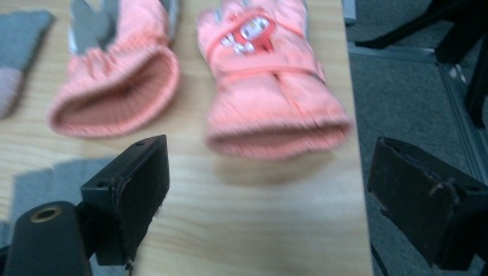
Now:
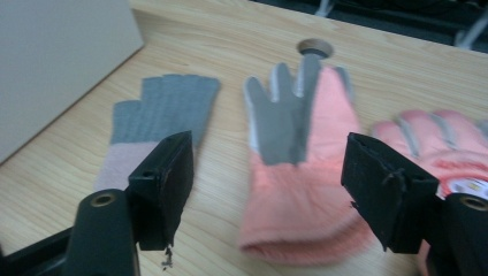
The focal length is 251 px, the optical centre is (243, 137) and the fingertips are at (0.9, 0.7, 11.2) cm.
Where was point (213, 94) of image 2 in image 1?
[44, 25]
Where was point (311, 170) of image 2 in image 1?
[118, 49]
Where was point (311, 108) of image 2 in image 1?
[119, 2]
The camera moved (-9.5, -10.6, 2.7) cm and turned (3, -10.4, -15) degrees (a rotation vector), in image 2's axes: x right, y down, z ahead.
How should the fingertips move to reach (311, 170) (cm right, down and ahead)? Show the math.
In image 1: (118, 49)
Lens distortion: small
With the camera's turn undone = (118, 49) rotated by (-3, 10.4, 15) degrees = (194, 47)
Shift in y = 47 - 170 = -123 px
Pixels from centre = 47 - 137 = -90 px
Depth = (focal length * move down - pixels from centre * move ahead) / shift = (251 * (-10.6) - (-90) * 2.7) / (-123) = (-2660.6 - (-243)) / (-123) = -2417.6 / (-123) = 19.7 cm
Right of the camera = (x - centre x) * depth / focal length = (311 - 243) * 19.7 / 251 = 5.3 cm
Down from the camera = (y - centre y) * depth / focal length = (170 - 137) * 19.7 / 251 = 2.6 cm
From the fingertips = (right, down, depth) - fingertips = (5.3, 2.6, 19.7) - (0.9, 0.7, 11.2) = (4.4, 1.9, 8.5) cm
Between the fingers? no
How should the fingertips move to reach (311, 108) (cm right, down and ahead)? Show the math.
In image 1: (119, 2)
Lens distortion: small
With the camera's turn undone = (119, 2) rotated by (-3, 10.4, 15) degrees = (207, 6)
Shift in x = 207 - 311 = -104 px
Pixels from centre = 207 - 243 = -36 px
Depth = (focal length * move right - pixels from centre * move ahead) / shift = (251 * (-9.5) - (-36) * 2.7) / (-104) = (-2384.5 - (-97.2)) / (-104) = -2287.3 / (-104) = 22.0 cm
Right of the camera = (x - centre x) * depth / focal length = (311 - 243) * 22.0 / 251 = 6.0 cm
Down from the camera = (y - centre y) * depth / focal length = (108 - 137) * 22.0 / 251 = -2.5 cm
From the fingertips = (right, down, depth) - fingertips = (6.0, -2.5, 22.0) - (0.9, 0.7, 11.2) = (5.1, -3.2, 10.8) cm
Between the fingers? no
